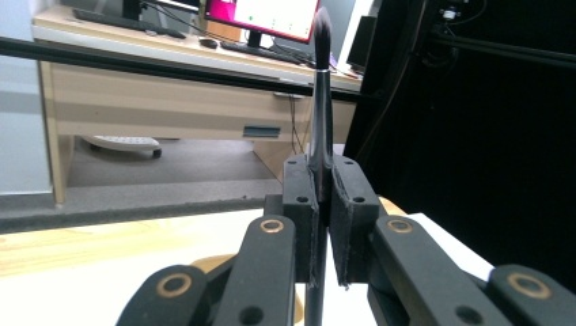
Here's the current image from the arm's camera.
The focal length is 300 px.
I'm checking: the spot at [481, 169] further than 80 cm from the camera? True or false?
True

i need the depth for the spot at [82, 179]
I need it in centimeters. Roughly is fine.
147 cm

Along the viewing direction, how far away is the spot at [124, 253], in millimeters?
349 mm

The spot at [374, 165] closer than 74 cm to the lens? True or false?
False

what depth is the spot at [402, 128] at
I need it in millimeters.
1510 mm

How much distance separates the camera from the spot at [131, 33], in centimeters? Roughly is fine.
119 cm

